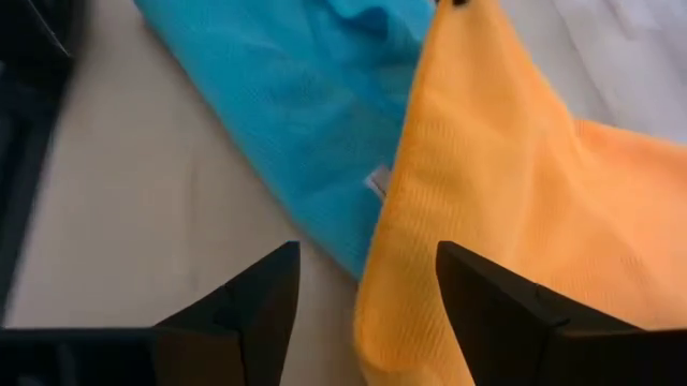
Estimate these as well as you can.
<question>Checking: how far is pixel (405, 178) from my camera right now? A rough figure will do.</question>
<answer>About 12 cm from the camera.</answer>
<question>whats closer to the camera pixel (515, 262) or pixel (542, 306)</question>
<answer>Pixel (542, 306) is in front.</answer>
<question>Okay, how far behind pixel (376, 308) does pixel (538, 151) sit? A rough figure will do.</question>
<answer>By about 5 cm.</answer>
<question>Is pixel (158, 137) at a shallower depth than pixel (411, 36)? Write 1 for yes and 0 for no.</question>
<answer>1</answer>
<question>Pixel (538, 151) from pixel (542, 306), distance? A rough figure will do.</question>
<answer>roughly 12 cm</answer>
